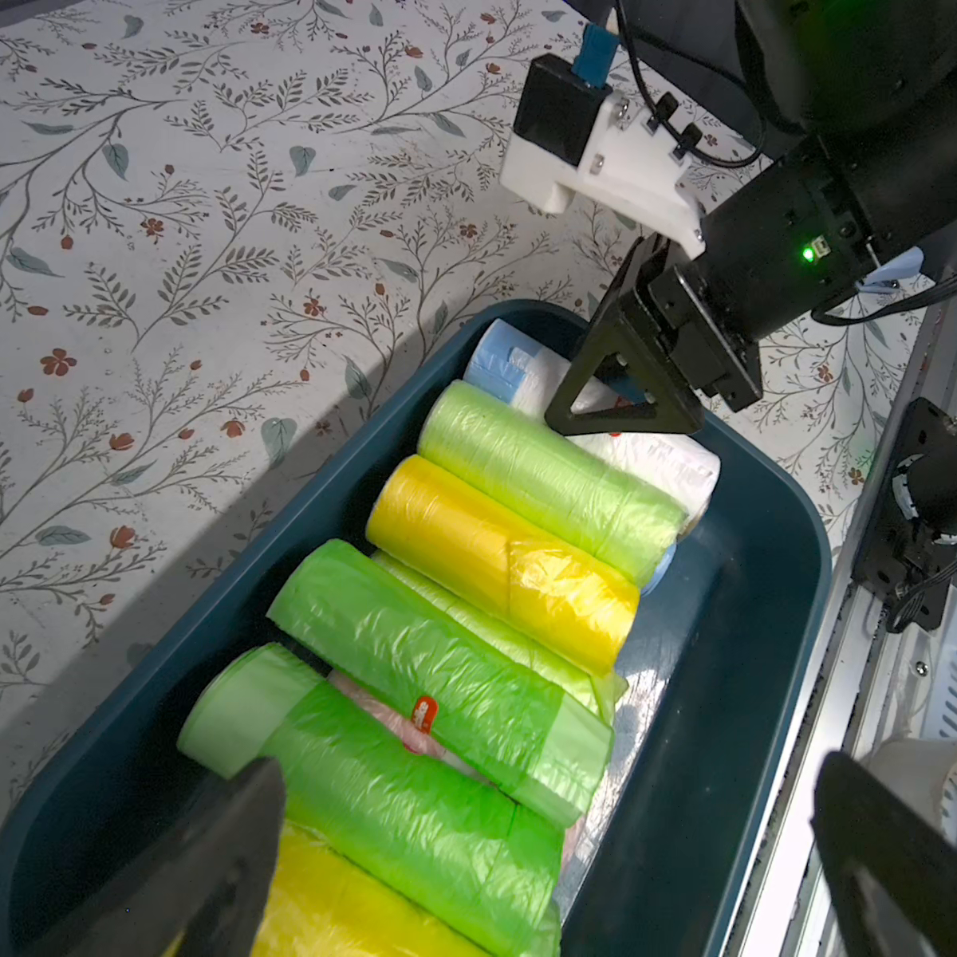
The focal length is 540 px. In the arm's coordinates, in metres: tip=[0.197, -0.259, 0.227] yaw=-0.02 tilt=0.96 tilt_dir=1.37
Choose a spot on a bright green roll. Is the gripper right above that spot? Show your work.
Bright green roll: at (435, 793)
Where the gripper would land: (457, 772)
Error right in the picture ~ -0.008 m
Error up in the picture ~ -0.007 m
Picture right, in the arm's axes = (cos(yaw), sin(yaw)) = (cos(-0.02), sin(-0.02)) = (1.000, -0.020)
Picture up, in the arm's axes = (-sin(yaw), cos(yaw)) = (0.020, 1.000)
Move = error right * picture right + error up * picture up = -0.008 * (1.000, -0.020) + (-0.007) * (0.020, 1.000) = (-0.008, -0.007) m
New position = tip + move = (0.197, -0.259) + (-0.008, -0.007) = (0.189, -0.266) m
Distance to move = sqrt((-0.008)**2 + (-0.007)**2) = 0.011 m
Lined up (within 0.02 m)? 0.011 < 0.02, so yes
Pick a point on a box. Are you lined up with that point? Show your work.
Box: at (732, 662)
Where the gripper would land: (457, 772)
Error right in the picture ~ 0.164 m
Error up in the picture ~ 0.053 m
Picture right, in the arm's axes = (cos(yaw), sin(yaw)) = (cos(-0.02), sin(-0.02)) = (1.000, -0.020)
Picture up, in the arm's axes = (-sin(yaw), cos(yaw)) = (0.020, 1.000)
Move = error right * picture right + error up * picture up = 0.164 * (1.000, -0.020) + 0.053 * (0.020, 1.000) = (0.165, 0.050) m
New position = tip + move = (0.197, -0.259) + (0.165, 0.050) = (0.362, -0.209) m
Distance to move = sqrt(0.165**2 + 0.050**2) = 0.172 m
Lined up (within 0.02 m)? 0.172 >= 0.02, so no
